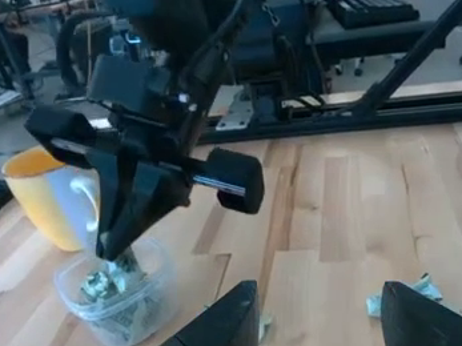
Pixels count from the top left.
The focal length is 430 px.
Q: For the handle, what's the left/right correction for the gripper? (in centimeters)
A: left 20.5 centimetres
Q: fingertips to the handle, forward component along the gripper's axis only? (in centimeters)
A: about 31.1 centimetres
